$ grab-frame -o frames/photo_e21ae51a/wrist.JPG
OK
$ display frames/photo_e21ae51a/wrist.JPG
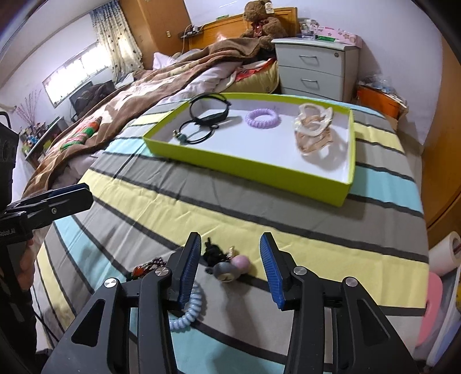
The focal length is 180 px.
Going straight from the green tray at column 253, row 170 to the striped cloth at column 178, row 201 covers 0.087 metres.
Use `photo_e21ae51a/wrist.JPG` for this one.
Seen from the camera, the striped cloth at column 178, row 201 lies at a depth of 0.189 metres.
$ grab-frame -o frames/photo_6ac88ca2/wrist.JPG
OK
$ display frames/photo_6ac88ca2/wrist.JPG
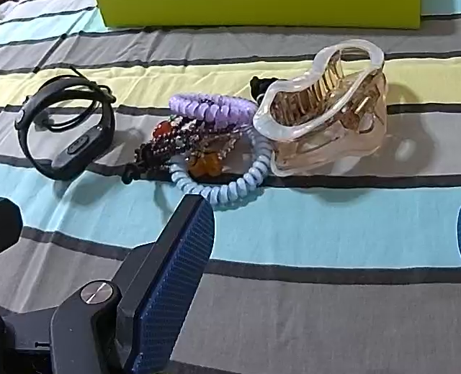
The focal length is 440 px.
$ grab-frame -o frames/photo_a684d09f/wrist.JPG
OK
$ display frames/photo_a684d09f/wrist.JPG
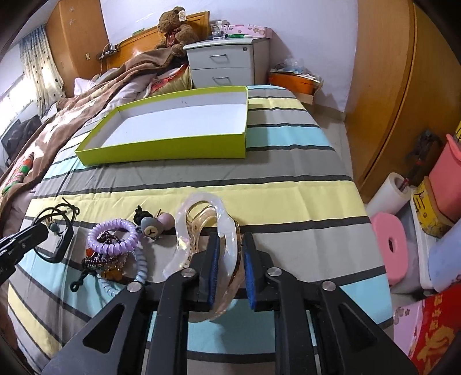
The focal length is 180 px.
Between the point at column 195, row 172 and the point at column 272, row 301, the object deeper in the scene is the point at column 195, row 172.
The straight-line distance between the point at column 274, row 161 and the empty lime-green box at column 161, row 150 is 0.128 metres.
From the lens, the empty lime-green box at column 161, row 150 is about 0.191 metres away.
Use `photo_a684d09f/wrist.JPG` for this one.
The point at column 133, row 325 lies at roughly 0.045 metres from the camera.
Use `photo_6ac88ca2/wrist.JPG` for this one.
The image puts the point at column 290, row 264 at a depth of 0.192 metres.
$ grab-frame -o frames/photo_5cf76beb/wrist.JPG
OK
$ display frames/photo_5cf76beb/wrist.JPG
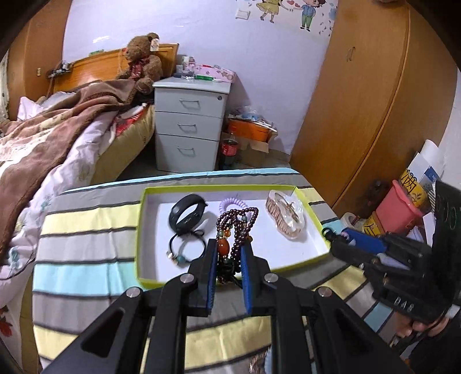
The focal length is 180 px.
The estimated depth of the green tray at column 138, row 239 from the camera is 0.196 metres.
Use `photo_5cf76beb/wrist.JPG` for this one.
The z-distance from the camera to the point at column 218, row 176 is 0.356 metres.
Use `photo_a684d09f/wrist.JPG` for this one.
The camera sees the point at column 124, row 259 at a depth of 0.124 metres.
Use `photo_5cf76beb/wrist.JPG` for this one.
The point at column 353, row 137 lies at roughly 0.616 metres from the camera.
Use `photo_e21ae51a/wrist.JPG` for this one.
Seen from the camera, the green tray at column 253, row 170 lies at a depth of 0.164 metres.
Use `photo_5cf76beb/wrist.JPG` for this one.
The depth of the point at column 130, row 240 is 0.218 metres.
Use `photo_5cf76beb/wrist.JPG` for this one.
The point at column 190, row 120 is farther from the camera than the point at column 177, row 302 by 0.814 metres.
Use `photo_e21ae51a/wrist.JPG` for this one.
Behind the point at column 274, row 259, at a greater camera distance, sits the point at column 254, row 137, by 0.137 metres.
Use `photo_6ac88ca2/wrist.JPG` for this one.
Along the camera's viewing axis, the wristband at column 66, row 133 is 0.293 metres out.
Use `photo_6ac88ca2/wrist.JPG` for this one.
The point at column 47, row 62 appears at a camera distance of 0.366 metres.
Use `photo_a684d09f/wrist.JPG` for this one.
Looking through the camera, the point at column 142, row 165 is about 0.206 metres away.
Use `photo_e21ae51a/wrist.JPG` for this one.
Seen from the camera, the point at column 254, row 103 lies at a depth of 0.264 metres.
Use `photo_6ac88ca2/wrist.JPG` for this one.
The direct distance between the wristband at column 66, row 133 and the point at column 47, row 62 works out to 0.114 metres.
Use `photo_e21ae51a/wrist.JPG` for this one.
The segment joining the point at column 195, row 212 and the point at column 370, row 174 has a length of 0.199 metres.
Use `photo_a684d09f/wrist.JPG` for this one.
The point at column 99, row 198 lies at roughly 0.181 metres from the camera.
